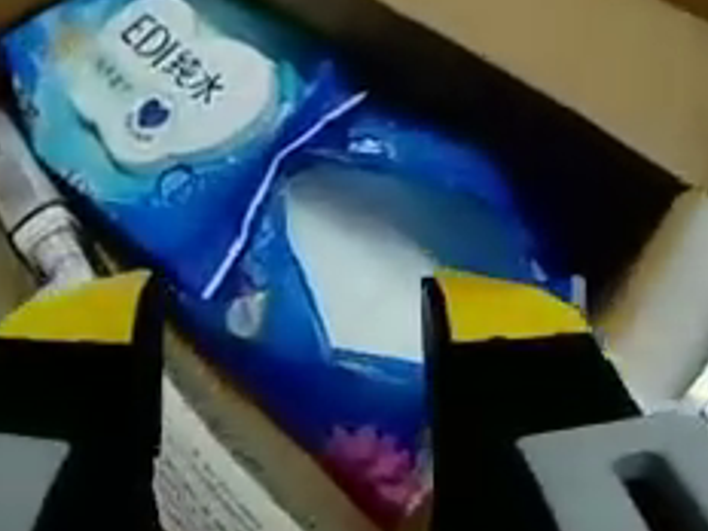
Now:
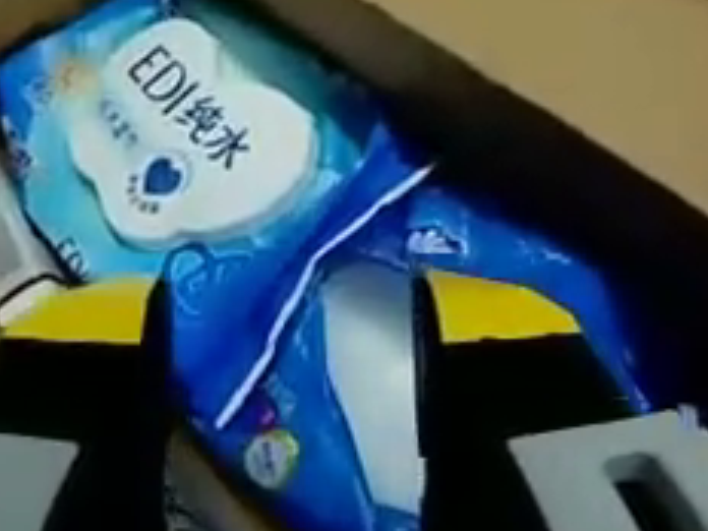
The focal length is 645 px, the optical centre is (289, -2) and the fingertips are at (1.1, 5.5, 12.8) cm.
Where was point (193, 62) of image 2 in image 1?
[175, 25]
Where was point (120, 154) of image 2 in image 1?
[117, 99]
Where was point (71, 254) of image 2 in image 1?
[77, 181]
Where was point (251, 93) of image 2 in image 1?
[223, 46]
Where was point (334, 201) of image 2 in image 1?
[290, 121]
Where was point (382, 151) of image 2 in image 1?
[327, 81]
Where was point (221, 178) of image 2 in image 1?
[201, 112]
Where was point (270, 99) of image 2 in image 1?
[238, 50]
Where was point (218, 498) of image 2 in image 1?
[201, 368]
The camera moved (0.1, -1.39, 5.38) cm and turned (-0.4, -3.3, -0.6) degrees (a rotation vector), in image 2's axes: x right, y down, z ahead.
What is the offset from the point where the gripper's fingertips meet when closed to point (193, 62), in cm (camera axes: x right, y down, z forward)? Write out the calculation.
Match in image 1: (175, 25)
Lens distortion: small
Without the rotation = (175, 25) rotated by (0.4, 3.3, 0.6) degrees = (213, 19)
Disparity in y = 19 - 62 = -43 px
Pixels from centre = 19 - (-2) = 21 px
Depth = (focal length × move down - pixels from centre × move ahead) / disparity = (645 × (-1.39) - 21 × 5.38) / (-43) = (-896.55 - 112.98) / (-43) = -1009.53 / (-43) = 23.5 cm
Right of the camera = (x - centre x) × depth / focal length = (193 - 289) × 23.5 / 645 = -3.5 cm
Down from the camera = (y - centre y) × depth / focal length = (62 - (-2)) × 23.5 / 645 = 2.3 cm
From the fingertips = (right, down, depth) - fingertips = (-3.5, 2.3, 23.5) - (1.1, 5.5, 12.8) = (-4.6, -3.2, 10.7) cm
If I closed now, would that point be between the fingertips? no
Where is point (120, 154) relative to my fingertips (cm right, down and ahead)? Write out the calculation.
Match in image 1: (117, 99)
Lens distortion: small
Without the rotation = (117, 99) rotated by (0.4, 3.3, 0.6) degrees = (155, 91)
Disparity in y = 91 - 154 = -63 px
Pixels from centre = 91 - (-2) = 93 px
Depth = (focal length × move down - pixels from centre × move ahead) / disparity = (645 × (-1.39) - 93 × 5.38) / (-63) = (-896.55 - 500.34) / (-63) = -1396.89 / (-63) = 22.2 cm
Right of the camera ≈ -6.1 cm
Down from the camera ≈ 5.6 cm
From the fingertips = (right, down, depth) - fingertips = (-6.1, 5.6, 22.2) - (1.1, 5.5, 12.8) = (-7.2, 0.1, 9.4) cm
If I closed now, would that point be between the fingertips? no
